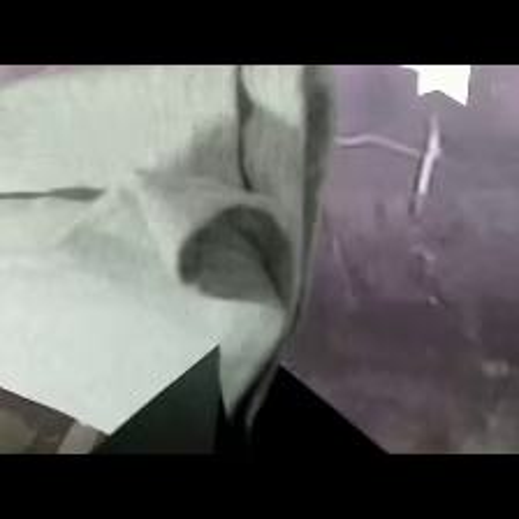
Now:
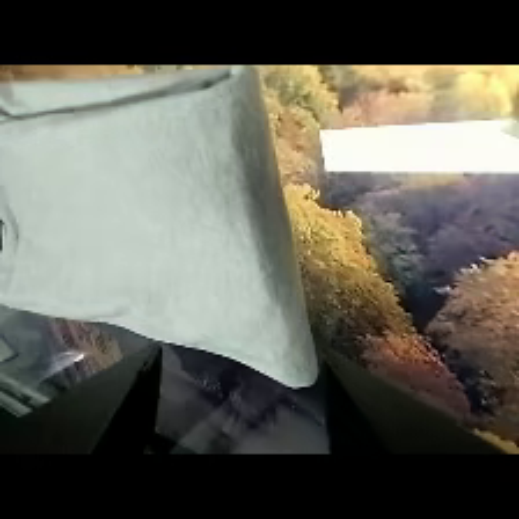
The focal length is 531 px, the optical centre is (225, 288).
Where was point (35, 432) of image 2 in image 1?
on the gripper
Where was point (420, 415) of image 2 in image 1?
on the gripper
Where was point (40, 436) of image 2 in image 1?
on the gripper
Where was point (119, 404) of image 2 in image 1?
on the gripper
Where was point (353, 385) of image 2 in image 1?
on the gripper
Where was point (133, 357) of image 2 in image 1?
on the gripper
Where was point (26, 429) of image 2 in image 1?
on the gripper
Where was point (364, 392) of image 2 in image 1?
on the gripper
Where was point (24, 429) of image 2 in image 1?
on the gripper
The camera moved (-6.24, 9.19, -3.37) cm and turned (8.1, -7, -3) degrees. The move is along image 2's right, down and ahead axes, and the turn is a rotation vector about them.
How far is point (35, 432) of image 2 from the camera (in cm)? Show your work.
Match in image 1: it moves with the camera, so can't triangulate
Depth ≈ 10.4 cm
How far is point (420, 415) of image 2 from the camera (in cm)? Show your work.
Match in image 1: it moves with the camera, so can't triangulate
Depth ≈ 11.5 cm
